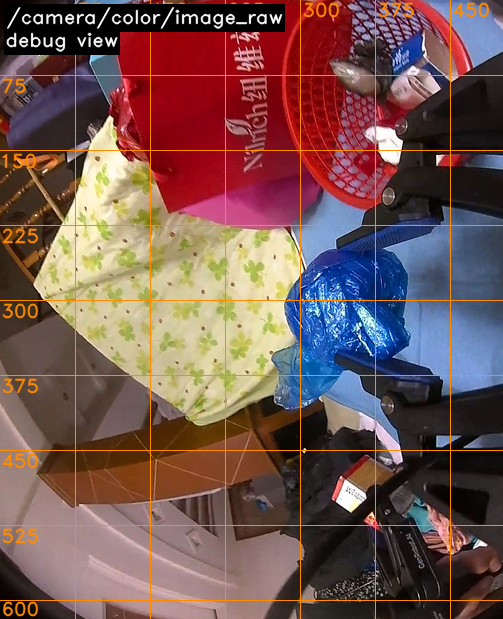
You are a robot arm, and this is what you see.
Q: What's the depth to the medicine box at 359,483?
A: 7.0 inches.
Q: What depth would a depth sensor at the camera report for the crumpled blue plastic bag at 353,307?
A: 4.1 inches.
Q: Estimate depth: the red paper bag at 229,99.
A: 8.6 inches.
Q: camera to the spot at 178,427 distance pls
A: 53.0 inches.
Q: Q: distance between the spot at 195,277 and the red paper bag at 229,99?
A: 36.4 inches.
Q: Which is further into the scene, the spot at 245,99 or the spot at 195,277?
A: The spot at 195,277.
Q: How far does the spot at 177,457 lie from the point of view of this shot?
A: 43.8 inches.
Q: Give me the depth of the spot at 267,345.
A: 43.4 inches.
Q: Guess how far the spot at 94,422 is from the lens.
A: 93.0 inches.
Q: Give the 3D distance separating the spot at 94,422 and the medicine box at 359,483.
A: 128.0 inches.
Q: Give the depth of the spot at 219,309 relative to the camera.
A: 45.5 inches.
